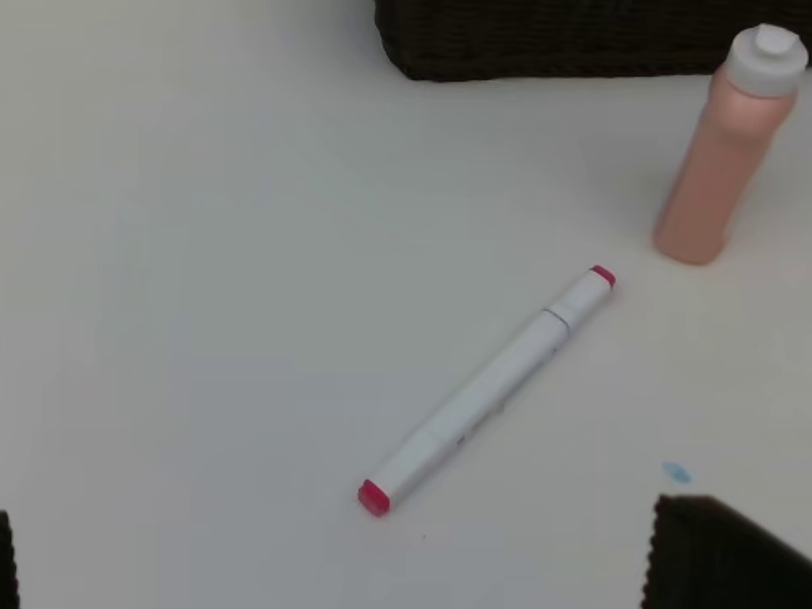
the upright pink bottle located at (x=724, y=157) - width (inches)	1.2
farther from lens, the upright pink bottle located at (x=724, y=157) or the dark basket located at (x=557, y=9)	dark basket
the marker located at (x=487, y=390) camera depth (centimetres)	42.0
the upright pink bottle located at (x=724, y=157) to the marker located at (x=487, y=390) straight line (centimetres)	13.9
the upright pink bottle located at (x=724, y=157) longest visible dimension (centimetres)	11.3
